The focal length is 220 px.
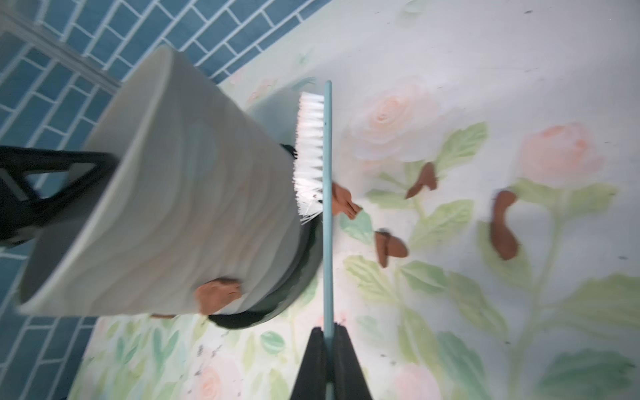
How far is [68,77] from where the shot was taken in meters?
0.563

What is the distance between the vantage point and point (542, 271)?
0.479ft

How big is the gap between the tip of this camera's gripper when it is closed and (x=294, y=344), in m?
0.144

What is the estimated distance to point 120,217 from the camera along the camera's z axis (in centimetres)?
10.9

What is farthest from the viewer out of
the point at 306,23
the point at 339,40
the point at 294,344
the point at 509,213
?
the point at 306,23

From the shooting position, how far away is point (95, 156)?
0.198 m

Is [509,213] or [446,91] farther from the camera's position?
[446,91]

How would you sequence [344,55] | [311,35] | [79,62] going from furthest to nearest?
[79,62] → [311,35] → [344,55]

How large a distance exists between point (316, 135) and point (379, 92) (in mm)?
183

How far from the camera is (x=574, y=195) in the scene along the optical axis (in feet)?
0.492

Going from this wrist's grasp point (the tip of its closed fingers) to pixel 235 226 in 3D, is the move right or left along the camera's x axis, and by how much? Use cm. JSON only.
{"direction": "left", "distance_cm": 6.4}

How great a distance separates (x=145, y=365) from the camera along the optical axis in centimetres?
32.3

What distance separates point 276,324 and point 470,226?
7.89 inches

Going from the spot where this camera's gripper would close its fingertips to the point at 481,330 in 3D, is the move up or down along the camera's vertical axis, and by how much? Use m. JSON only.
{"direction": "down", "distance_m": 0.027}

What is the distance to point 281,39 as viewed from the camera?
1.483 feet

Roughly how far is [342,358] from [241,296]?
14.4 cm

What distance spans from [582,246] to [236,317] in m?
0.280

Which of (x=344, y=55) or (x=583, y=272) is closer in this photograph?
(x=583, y=272)

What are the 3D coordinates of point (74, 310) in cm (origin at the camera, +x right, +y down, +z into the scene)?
(-13.3, 5.2, 12.0)

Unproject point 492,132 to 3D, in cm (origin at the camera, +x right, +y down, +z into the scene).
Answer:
(14.4, -5.9, 18.9)

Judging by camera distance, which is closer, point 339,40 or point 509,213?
point 509,213

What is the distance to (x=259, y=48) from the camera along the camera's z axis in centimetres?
49.1

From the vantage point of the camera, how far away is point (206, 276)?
0.530 ft

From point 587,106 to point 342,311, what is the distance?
0.238 m

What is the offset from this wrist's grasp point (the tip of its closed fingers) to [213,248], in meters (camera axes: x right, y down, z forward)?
(-0.076, -0.023, 0.060)

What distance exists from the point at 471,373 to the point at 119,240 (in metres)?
0.220

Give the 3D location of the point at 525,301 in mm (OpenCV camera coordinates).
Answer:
(132, 57, 145)
